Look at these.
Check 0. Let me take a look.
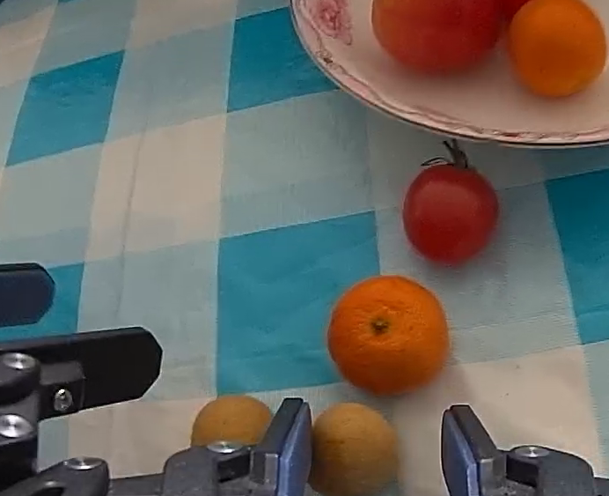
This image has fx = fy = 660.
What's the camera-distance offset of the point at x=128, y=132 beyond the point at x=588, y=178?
About 70 mm.
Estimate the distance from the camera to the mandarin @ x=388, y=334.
Around 164 mm.
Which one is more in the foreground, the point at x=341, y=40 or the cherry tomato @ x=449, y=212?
The cherry tomato @ x=449, y=212 is closest.
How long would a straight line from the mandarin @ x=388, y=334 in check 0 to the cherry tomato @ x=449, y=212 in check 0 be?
Around 40 mm.
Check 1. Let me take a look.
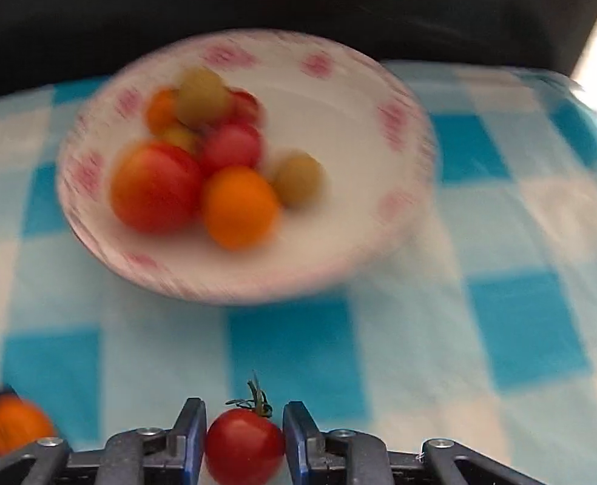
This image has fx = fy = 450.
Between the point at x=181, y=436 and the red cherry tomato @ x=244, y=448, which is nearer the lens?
Pretty sure it's the point at x=181, y=436.
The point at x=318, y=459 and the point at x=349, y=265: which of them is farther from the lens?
Farther: the point at x=349, y=265
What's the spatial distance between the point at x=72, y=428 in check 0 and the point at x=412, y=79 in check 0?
My estimate is 162 mm.
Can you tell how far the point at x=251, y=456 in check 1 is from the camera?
118 mm from the camera.
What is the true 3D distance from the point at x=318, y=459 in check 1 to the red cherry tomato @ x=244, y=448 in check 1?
About 35 mm, straight-line.
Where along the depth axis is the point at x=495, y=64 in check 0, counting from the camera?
Somewhere near 205 mm.
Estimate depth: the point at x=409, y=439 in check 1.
161 mm or so.
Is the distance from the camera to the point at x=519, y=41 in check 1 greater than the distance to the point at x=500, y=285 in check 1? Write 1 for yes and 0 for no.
1
